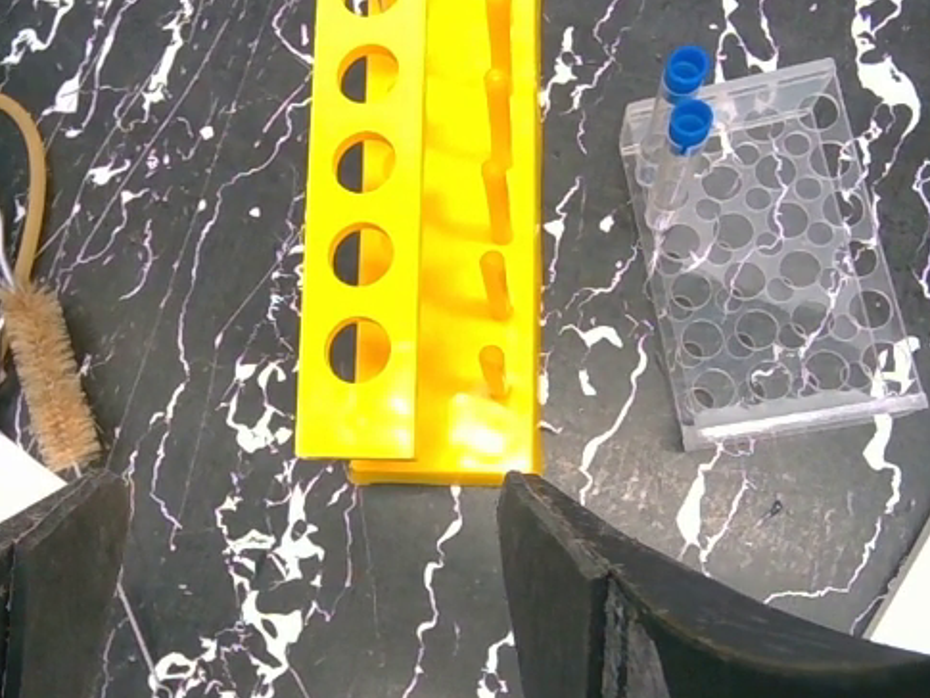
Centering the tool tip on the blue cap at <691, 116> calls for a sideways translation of 119mm to the right.
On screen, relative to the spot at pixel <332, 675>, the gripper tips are higher.
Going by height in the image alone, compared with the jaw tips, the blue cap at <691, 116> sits higher.
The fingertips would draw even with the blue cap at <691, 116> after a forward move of 153mm.
